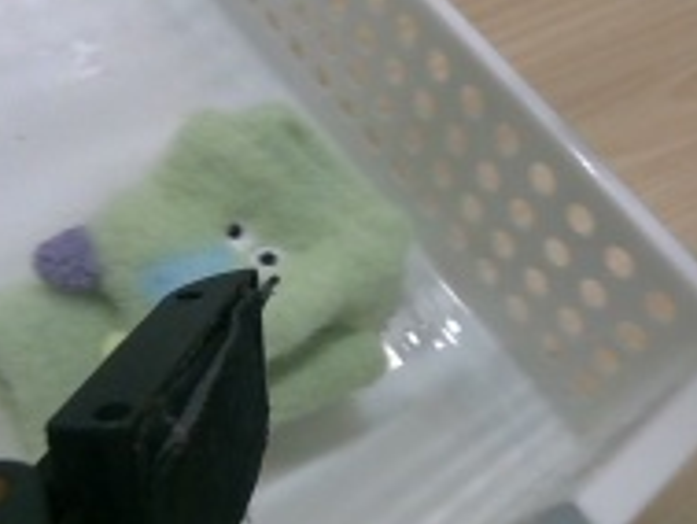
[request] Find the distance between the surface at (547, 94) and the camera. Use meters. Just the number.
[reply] 0.323
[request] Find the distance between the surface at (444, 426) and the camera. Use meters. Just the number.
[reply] 0.241
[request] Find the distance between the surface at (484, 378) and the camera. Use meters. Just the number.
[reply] 0.251
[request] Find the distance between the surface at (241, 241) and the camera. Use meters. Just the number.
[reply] 0.221
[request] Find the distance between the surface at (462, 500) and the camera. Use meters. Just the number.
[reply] 0.230
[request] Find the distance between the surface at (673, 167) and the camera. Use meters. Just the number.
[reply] 0.310
